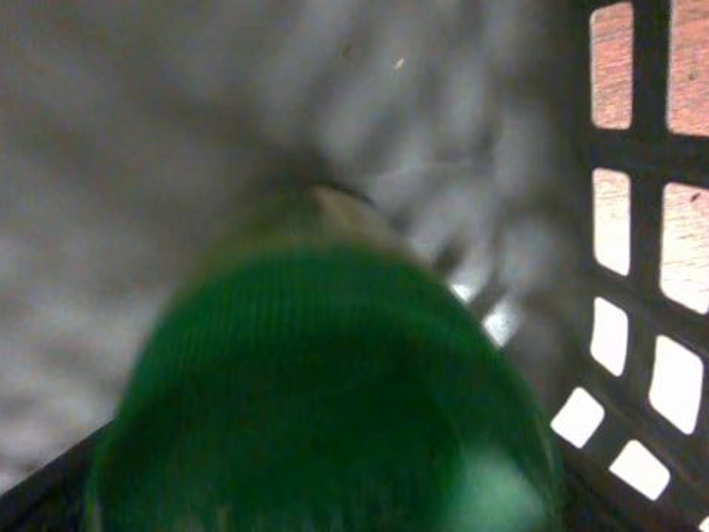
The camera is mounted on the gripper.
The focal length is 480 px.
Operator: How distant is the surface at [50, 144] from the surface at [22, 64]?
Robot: Approximately 2.1cm
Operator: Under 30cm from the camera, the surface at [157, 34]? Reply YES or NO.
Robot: YES
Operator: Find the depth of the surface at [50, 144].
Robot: Approximately 13.0cm
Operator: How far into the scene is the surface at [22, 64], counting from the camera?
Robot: Approximately 12.2cm
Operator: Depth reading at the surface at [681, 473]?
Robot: Approximately 10.8cm
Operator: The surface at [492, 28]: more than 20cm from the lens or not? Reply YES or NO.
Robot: NO
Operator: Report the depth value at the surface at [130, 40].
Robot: Approximately 12.3cm
